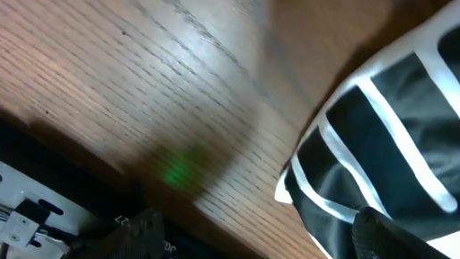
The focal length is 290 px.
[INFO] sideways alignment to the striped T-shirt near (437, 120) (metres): right 0.078
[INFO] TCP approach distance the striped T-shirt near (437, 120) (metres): 0.043
